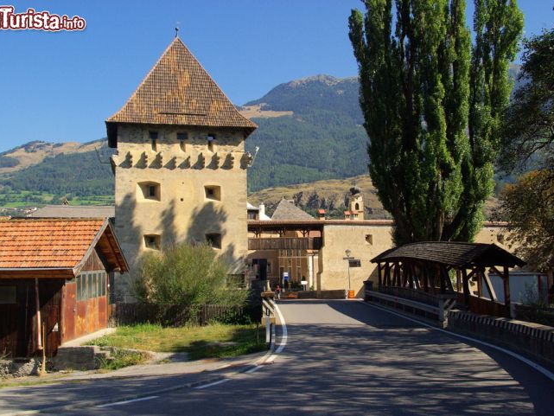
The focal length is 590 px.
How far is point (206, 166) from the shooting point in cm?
3269

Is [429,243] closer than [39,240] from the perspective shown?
No

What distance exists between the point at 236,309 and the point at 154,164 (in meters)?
11.8

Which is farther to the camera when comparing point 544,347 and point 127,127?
point 127,127

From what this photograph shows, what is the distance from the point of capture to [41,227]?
58.6 ft

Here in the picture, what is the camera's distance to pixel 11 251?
672 inches

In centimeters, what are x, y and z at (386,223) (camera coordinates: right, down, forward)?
(773, 110, 4201)

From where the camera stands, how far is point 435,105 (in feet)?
83.0

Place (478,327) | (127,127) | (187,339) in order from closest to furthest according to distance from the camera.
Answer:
(478,327) → (187,339) → (127,127)

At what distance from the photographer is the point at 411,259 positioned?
22150mm

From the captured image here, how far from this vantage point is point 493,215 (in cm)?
2039

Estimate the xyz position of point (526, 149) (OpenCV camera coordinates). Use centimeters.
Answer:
(664, -156, 1592)

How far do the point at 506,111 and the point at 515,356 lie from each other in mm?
7581

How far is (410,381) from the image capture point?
9968 millimetres

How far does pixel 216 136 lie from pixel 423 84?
11952 mm

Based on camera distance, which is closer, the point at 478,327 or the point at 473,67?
the point at 478,327

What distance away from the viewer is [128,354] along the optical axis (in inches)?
653

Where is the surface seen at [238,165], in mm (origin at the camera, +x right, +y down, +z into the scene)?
(-2117, -2354, 33000)

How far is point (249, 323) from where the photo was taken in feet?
75.4

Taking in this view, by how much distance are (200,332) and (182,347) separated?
3.12 meters

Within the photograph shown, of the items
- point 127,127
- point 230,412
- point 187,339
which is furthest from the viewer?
point 127,127

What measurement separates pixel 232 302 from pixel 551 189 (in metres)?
13.6

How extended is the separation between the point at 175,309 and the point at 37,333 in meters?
7.05
